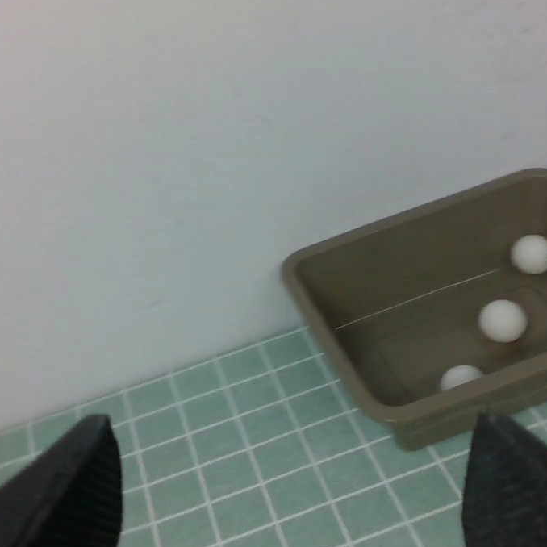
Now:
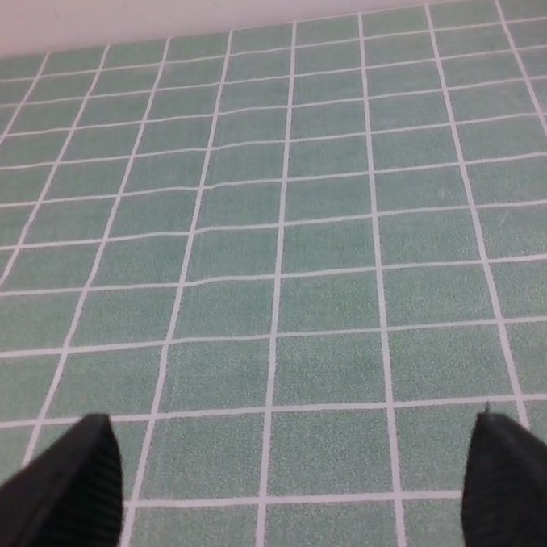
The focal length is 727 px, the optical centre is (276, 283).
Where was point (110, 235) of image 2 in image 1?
out of view
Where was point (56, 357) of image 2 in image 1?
out of view
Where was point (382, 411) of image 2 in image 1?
out of view
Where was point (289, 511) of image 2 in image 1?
out of view
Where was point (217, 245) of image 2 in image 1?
out of view
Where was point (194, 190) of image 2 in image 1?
out of view
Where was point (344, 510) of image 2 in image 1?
out of view
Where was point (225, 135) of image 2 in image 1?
hidden
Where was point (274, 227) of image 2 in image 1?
out of view
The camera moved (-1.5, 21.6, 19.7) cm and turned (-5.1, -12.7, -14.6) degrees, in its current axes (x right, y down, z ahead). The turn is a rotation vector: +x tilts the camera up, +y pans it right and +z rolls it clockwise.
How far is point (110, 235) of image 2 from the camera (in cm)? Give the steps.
Same point in image 1: out of view, so can't triangulate
Depth ≈ 39.1 cm
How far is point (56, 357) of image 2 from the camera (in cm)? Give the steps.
Same point in image 1: out of view, so can't triangulate
Depth ≈ 33.2 cm
